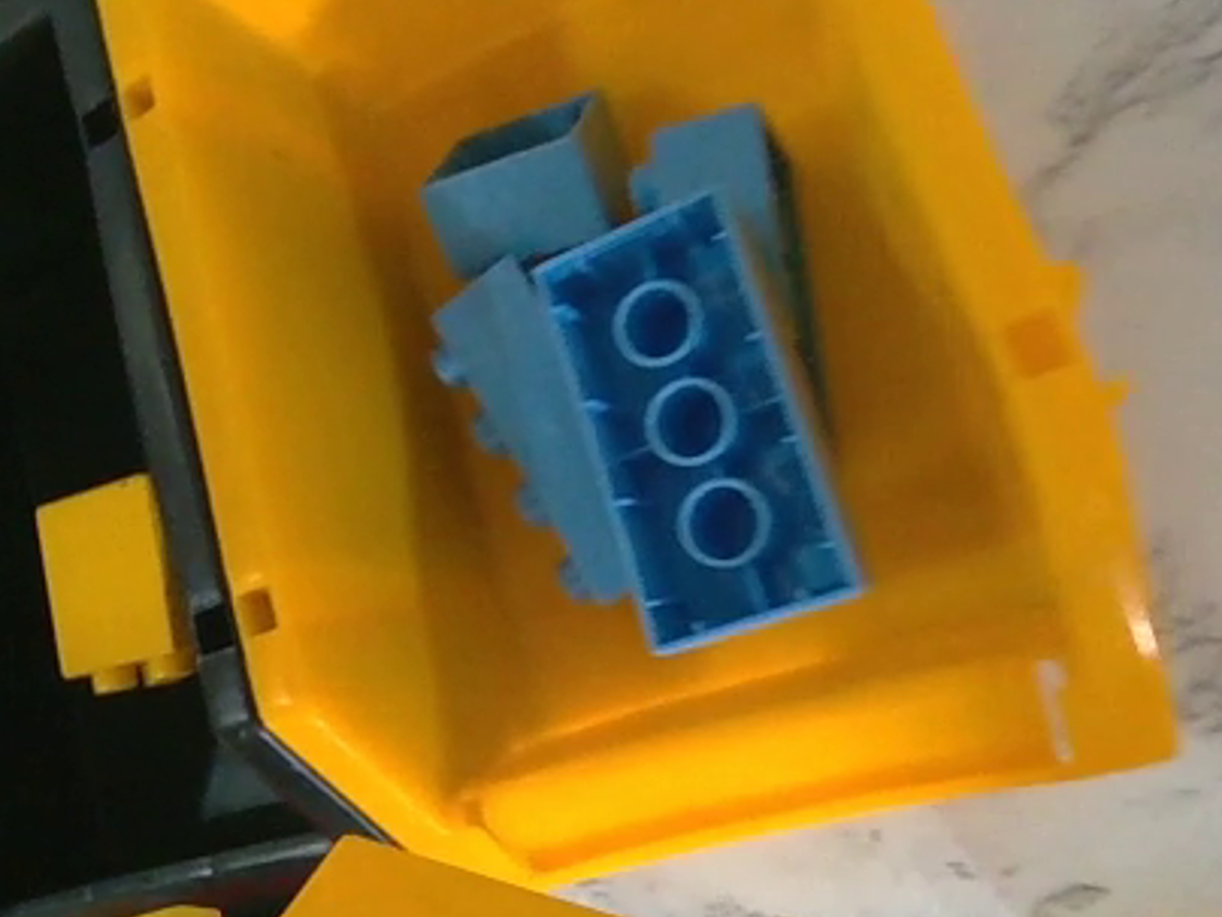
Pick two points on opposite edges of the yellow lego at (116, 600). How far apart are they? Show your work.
Real size ~ 4.4 cm
Endpoints: (97, 488), (132, 688)
Size in the image = sqrt((132 - 97)**2 + (688 - 488)**2) = 203 px
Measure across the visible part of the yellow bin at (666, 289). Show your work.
Real size ~ 12.0 cm
Endpoints: (192, 393), (1019, 212)
Size in the image = sqrt((1019 - 192)**2 + (393 - 212)**2) = 847 px
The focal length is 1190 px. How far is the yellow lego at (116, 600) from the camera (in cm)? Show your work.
Distance = focal length * real size / size in the image = 1190 * 4.4 / 203 = 25.8 cm
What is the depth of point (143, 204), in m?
0.195
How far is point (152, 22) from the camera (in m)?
0.196
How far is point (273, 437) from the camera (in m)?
0.188
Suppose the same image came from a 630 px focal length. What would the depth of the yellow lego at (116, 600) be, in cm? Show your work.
Distance = focal length * real size / size in the image = 630 * 4.4 / 203 = 13.7 cm
